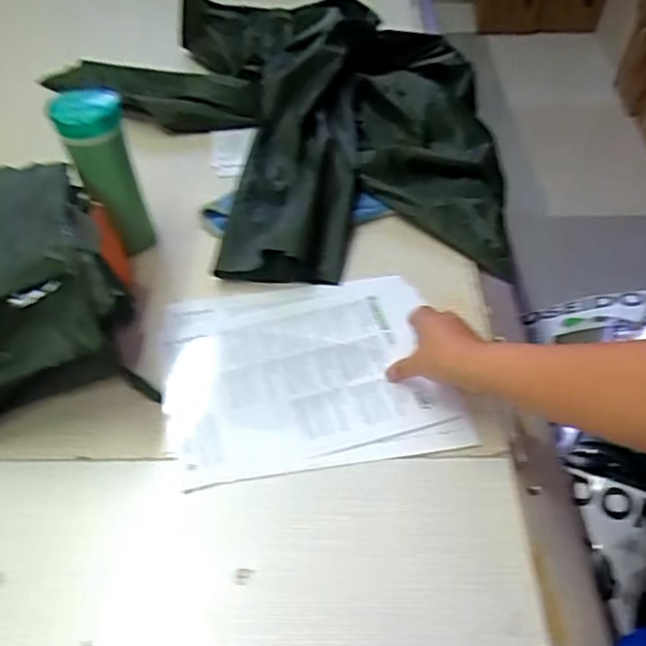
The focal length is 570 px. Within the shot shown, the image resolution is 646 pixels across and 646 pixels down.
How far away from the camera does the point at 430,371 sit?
54.0cm

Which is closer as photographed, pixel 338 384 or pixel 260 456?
pixel 260 456

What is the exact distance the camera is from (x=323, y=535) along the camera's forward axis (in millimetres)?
495

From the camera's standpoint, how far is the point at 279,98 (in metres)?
0.97

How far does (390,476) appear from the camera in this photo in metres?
0.54

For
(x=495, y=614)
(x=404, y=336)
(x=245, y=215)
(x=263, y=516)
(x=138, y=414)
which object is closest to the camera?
(x=495, y=614)

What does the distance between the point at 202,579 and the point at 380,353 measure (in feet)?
0.99

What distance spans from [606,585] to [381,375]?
1.386 feet

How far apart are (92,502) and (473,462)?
36.5 centimetres

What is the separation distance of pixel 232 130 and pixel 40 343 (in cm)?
59.1

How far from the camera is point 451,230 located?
80.4cm

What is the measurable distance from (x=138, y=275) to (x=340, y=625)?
1.596ft

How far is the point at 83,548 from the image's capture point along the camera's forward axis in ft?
1.62

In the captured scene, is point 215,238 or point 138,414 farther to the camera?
point 215,238

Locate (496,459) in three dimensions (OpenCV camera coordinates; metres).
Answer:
(0.169, 0.133, 0.549)

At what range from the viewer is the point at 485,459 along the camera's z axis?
55.0 cm

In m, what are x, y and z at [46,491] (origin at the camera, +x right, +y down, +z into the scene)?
(-0.264, 0.161, 0.533)

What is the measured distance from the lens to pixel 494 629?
442 mm

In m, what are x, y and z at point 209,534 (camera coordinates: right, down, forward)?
(-0.102, 0.189, 0.499)

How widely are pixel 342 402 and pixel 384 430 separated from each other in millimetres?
54

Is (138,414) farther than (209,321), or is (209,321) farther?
(209,321)

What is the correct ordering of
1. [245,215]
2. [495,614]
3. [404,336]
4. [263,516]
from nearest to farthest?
[495,614]
[263,516]
[404,336]
[245,215]

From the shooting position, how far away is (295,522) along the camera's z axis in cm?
50.3
